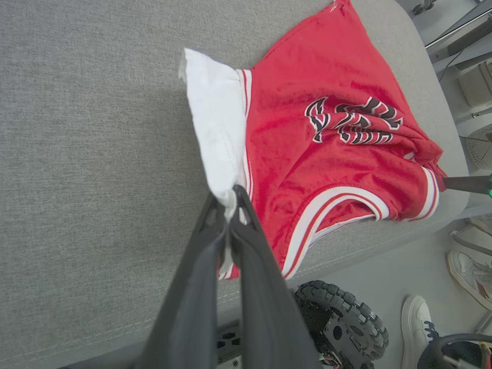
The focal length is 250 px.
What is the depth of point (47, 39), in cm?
16.5
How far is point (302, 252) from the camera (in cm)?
22.5
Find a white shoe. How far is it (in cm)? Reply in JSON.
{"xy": [417, 328], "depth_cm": 78.5}
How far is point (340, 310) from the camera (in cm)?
49.2
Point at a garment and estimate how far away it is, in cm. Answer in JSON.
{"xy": [340, 158], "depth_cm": 25.9}
